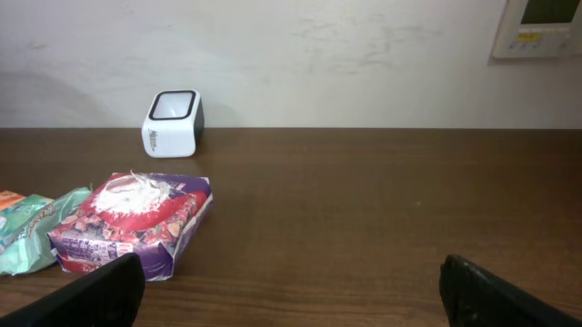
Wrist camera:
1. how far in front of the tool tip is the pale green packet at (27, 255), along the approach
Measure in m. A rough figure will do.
0.15 m or so.
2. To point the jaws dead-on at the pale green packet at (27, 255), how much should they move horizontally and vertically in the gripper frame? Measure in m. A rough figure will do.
It's 0.25 m left and 0.13 m down in the gripper's frame.
